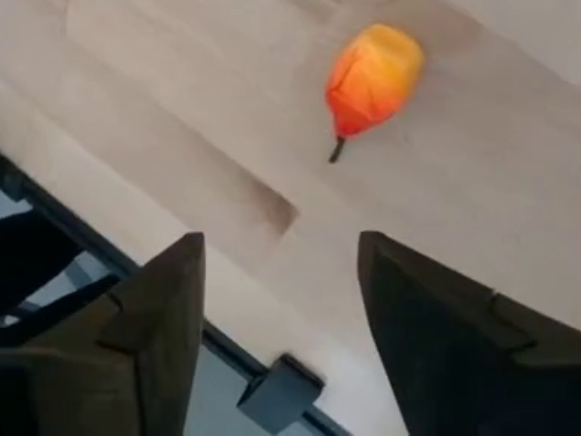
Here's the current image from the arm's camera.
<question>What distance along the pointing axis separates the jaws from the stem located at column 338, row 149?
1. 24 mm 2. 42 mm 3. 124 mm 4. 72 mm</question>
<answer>4.</answer>
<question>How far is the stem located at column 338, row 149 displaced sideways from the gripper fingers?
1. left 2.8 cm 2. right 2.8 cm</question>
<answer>2.</answer>
